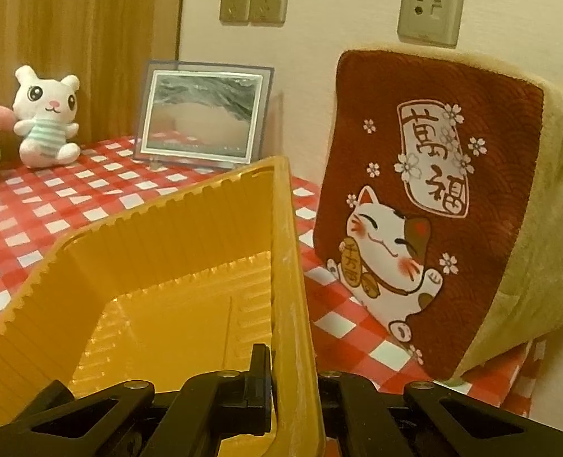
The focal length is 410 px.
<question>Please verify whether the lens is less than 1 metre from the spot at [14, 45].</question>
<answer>yep</answer>
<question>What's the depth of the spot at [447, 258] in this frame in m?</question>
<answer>0.282 metres</answer>
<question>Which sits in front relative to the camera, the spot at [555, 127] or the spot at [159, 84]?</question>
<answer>the spot at [555, 127]</answer>
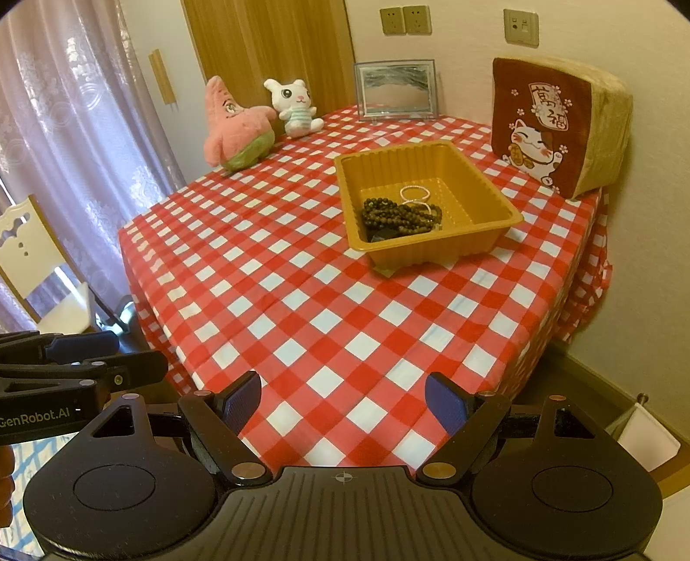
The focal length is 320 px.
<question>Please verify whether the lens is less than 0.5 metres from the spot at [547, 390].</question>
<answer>nope</answer>
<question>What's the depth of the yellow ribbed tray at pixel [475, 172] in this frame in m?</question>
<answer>0.441 metres</answer>
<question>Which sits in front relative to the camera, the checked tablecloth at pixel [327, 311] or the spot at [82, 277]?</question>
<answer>the checked tablecloth at pixel [327, 311]</answer>
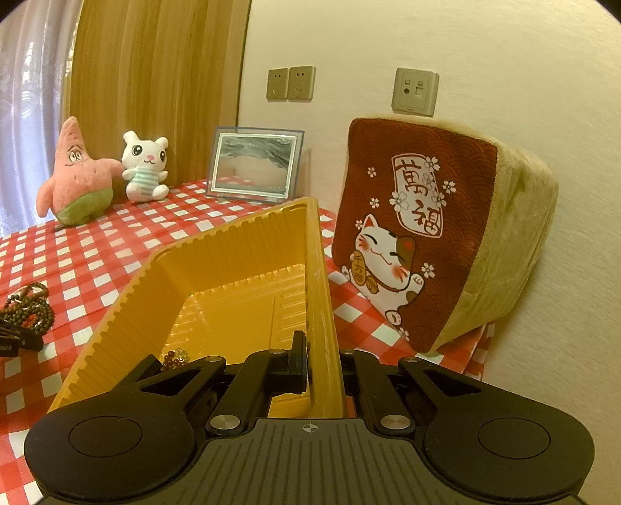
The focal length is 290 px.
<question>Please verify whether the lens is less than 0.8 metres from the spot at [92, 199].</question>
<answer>yep</answer>
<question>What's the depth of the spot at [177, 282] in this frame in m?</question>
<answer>0.330 metres</answer>
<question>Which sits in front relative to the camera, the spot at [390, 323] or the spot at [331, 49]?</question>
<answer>the spot at [390, 323]</answer>
